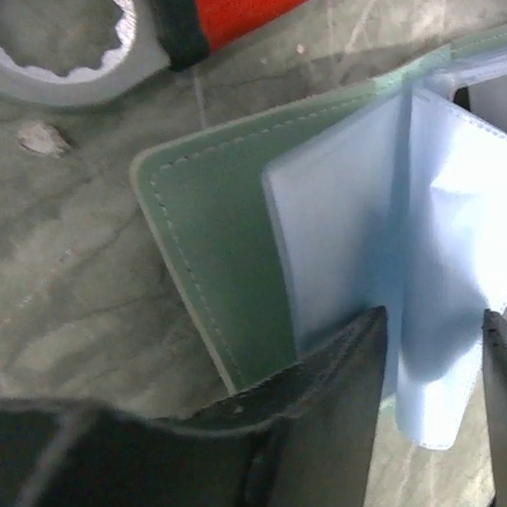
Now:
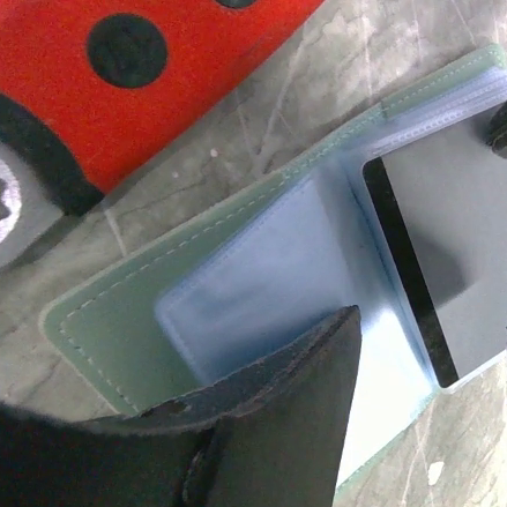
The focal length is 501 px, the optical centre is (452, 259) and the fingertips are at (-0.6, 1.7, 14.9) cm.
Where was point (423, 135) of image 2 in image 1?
[493, 76]
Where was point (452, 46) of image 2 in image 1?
out of view
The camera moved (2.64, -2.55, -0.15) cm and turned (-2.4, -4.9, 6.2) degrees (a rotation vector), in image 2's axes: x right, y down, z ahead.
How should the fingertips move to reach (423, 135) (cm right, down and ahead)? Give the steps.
Same point in image 1: (493, 76)
Lens distortion: small
With the camera's turn undone = (493, 76) rotated by (2.4, 4.9, -6.2) degrees = (516, 44)
Parallax in x = 516 - 423 = 93 px
Pixels from centre = 516 - 452 = 64 px
Depth = (focal length * move right - pixels from centre * move ahead) / parallax = (501 * 2.64 - 64 * (-0.15)) / 93 = (1322.64 - (-9.6)) / 93 = 1332.24 / 93 = 14.3 cm
Right of the camera = (x - centre x) * depth / focal length = (423 - 452) * 14.3 / 501 = -0.8 cm
Down from the camera = (y - centre y) * depth / focal length = (135 - 259) * 14.3 / 501 = -3.5 cm
Offset = (right, down, depth) - fingertips = (-0.8, -3.5, 14.3) - (-0.6, 1.7, 14.9) = (-0.2, -5.2, -0.6) cm
Would closing now pinch that exact spot? no
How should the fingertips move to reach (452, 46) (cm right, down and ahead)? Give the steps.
Same point in image 1: out of view, so can't triangulate
Estimated depth ~ 17.2 cm
Right of the camera = (x - centre x) * depth / focal length = (452 - 452) * 17.2 / 501 = 0.0 cm
Down from the camera = (y - centre y) * depth / focal length = (46 - 259) * 17.2 / 501 = -7.3 cm
Offset = (right, down, depth) - fingertips = (0.0, -7.3, 17.2) - (-0.6, 1.7, 14.9) = (0.6, -9.0, 2.3) cm
Would closing now pinch that exact spot? no
